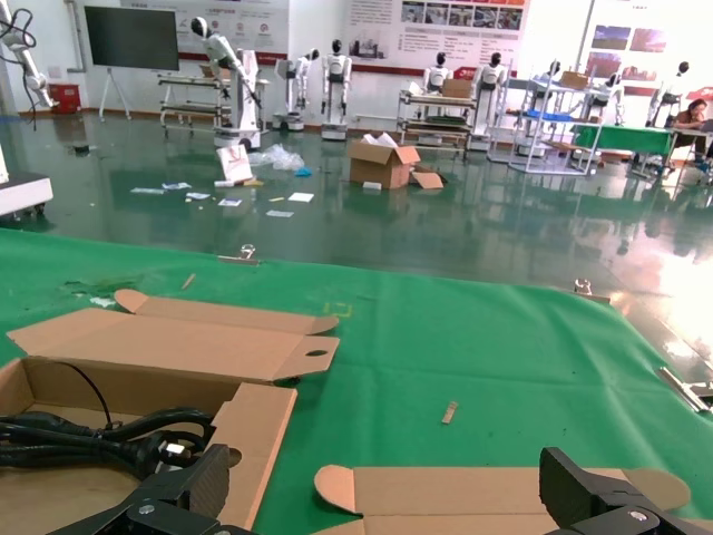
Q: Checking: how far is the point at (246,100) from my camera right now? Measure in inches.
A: Around 202.0 in
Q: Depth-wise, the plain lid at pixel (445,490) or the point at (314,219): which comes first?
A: The plain lid at pixel (445,490)
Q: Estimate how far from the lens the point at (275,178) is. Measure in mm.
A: Around 4193 mm
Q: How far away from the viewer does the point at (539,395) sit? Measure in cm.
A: Around 48.6 cm
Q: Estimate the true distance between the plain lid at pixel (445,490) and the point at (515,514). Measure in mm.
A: Around 56 mm
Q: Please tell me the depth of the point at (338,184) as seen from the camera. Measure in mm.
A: Around 4206 mm
